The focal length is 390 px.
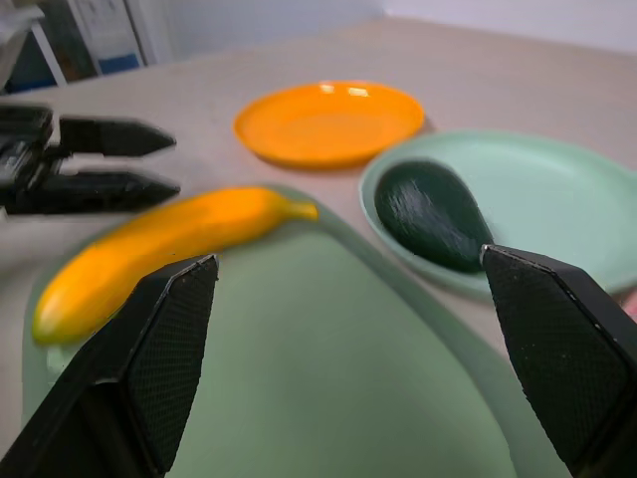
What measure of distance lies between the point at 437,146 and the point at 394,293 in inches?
6.42

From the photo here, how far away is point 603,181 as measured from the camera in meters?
0.291

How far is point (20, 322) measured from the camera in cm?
24.2

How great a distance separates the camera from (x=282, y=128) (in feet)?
1.439

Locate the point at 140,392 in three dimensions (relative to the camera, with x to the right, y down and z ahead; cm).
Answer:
(-2.7, 2.4, 6.1)

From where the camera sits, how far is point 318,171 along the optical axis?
0.350m

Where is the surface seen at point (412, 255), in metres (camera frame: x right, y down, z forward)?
(0.058, 0.010, 0.229)

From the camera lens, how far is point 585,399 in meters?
0.065

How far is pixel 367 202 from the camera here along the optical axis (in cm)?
26.3

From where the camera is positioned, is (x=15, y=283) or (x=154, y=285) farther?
(x=15, y=283)

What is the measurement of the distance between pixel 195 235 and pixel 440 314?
0.155 meters

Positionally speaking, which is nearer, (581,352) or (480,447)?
(581,352)

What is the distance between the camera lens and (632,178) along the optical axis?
0.905 ft

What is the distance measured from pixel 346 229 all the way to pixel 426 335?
0.335 ft

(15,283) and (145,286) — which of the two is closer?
(145,286)

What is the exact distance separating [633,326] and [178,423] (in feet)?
0.266

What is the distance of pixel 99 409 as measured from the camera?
0.057 m

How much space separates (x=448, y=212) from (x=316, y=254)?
0.298ft

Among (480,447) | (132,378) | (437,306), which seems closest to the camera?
(132,378)

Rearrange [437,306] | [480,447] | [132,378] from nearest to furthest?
[132,378] < [480,447] < [437,306]

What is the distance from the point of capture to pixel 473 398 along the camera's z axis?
0.590 feet

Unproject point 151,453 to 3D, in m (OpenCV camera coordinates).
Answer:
(-0.027, 0.036, 0.065)
